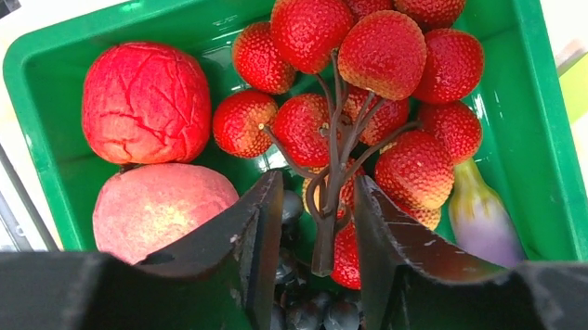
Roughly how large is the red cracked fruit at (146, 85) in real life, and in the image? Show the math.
Physical size ≈ 5.9 cm
Edges: (146, 42), (146, 163)
Apparent size = 163 − 42 = 121 px
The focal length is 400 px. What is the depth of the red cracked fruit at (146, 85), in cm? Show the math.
Depth = focal length × physical size / apparent size = 400 × 5.9 / 121 = 19.5 cm
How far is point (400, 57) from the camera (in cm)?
16.7
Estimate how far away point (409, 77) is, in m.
0.171
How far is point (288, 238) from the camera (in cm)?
22.7
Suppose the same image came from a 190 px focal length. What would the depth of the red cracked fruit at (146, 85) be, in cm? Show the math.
Depth = focal length × physical size / apparent size = 190 × 5.9 / 121 = 9.3 cm
